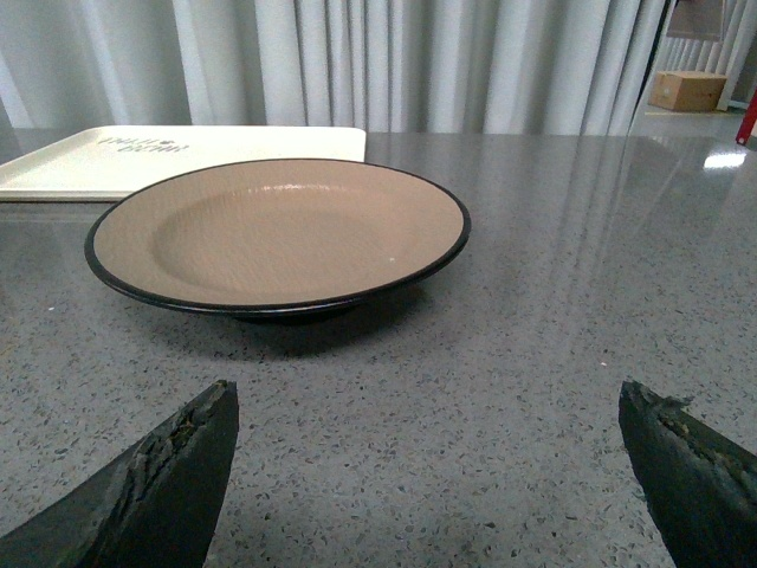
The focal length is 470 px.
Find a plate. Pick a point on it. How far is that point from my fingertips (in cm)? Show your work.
Where the fingertips would meet: at (415, 395), depth ≈ 10.0 cm
Plate: at (264, 239), depth ≈ 32.6 cm
Forward = object depth − fingertip depth = 32.6 − 10.0 = 22.6 cm
Right of the fingertips ≈ -8.7 cm
Down from the fingertips ≈ -5.7 cm
Straight-line distance = √(forward² + right² + down²) = √(22.6² + (-8.7)² + (-5.7)²) = 24.9 cm
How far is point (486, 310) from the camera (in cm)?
28.9
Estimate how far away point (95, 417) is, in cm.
21.0
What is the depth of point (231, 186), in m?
0.350
